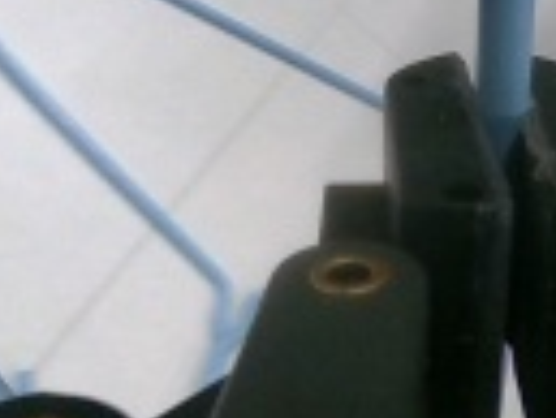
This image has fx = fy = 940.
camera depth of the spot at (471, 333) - 8.8 centimetres
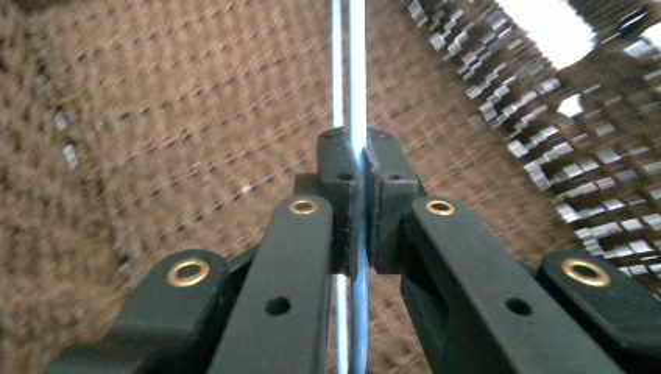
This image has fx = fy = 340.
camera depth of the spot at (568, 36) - 17.7 centimetres
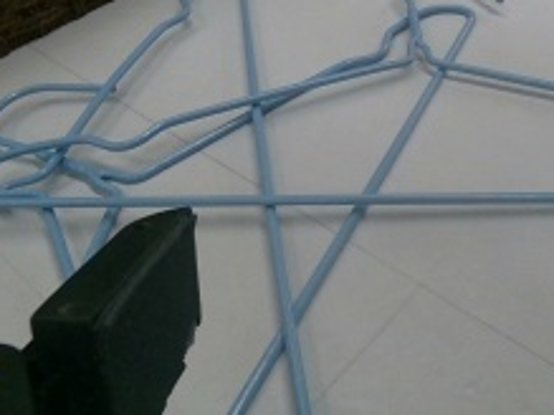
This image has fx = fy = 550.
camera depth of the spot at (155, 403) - 8.2 centimetres
